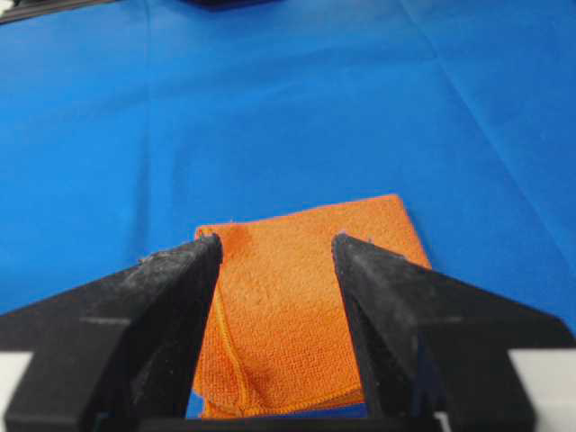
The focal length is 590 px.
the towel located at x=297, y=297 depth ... 14.2in
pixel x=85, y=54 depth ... 25.5in
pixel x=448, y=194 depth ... 16.6in
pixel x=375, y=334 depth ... 5.0in
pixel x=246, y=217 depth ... 17.0in
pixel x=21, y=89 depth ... 24.0in
